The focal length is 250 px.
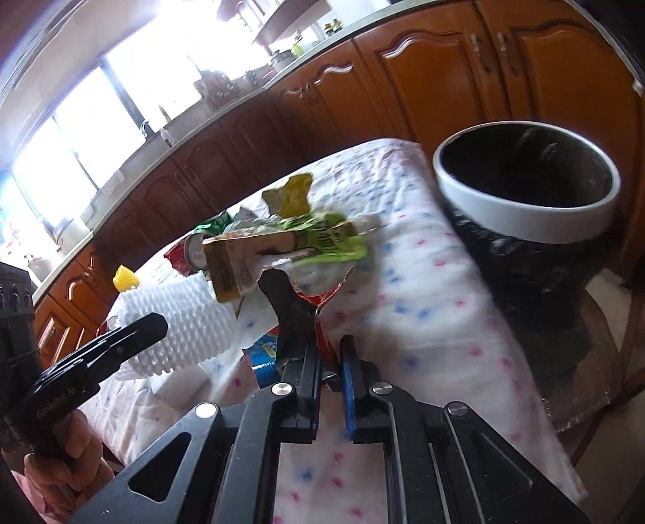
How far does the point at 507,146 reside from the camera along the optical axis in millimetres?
212

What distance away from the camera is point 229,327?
18.4cm

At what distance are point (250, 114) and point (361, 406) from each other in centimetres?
161.0

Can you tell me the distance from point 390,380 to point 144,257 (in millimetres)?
1659

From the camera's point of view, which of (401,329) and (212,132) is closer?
(401,329)

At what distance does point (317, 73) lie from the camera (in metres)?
0.784

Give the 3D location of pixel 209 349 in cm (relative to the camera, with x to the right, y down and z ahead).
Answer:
(-9.0, 5.6, 16.9)

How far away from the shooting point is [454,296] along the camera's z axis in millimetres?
137

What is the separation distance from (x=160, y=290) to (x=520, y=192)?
39.4 centimetres

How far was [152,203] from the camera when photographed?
1162mm

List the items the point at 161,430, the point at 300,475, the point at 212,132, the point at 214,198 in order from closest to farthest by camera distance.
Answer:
the point at 300,475 → the point at 161,430 → the point at 212,132 → the point at 214,198

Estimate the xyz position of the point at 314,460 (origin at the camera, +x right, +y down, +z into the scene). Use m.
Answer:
(-0.008, 0.103, 0.111)

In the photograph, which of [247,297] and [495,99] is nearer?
[247,297]

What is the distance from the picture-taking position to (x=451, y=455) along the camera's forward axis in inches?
2.05

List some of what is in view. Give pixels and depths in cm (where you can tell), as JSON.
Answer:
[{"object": "table", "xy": [423, 282], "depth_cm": 15.4}, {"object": "red snack wrapper", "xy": [323, 300]}, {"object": "bin", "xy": [528, 189], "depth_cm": 22.1}]

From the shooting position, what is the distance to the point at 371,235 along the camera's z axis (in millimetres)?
209

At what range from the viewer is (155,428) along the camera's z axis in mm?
170

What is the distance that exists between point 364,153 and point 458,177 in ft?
0.546
